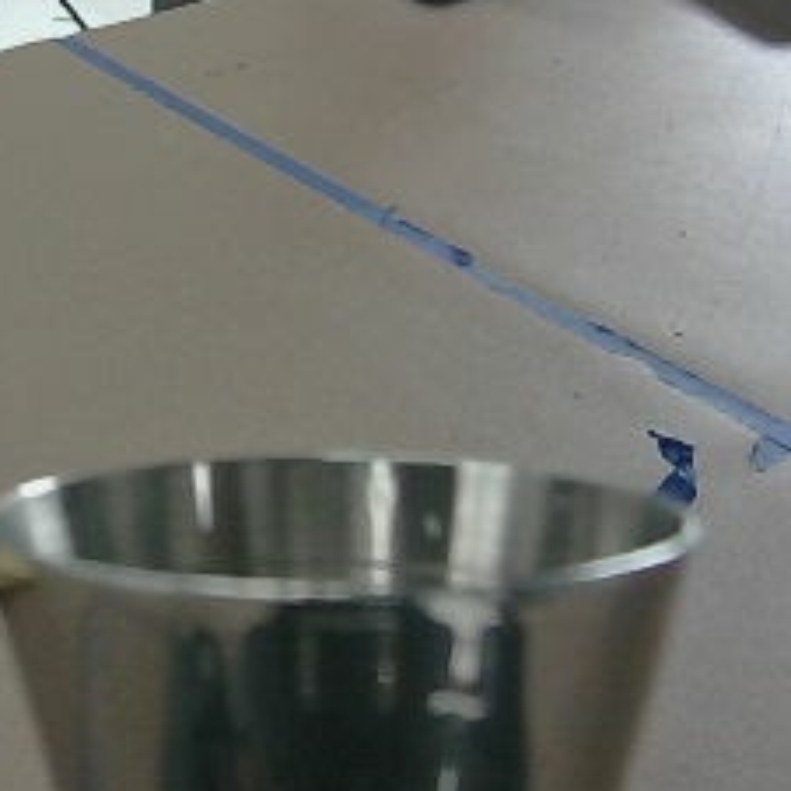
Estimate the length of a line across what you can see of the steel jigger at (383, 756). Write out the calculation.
Physical size ≈ 5.5 cm
Edge pixels: (47, 756), (631, 756)
Apparent size = 631 - 47 = 584 px
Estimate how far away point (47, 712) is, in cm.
14.0
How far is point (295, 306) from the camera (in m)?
0.545
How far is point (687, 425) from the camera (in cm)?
48.7
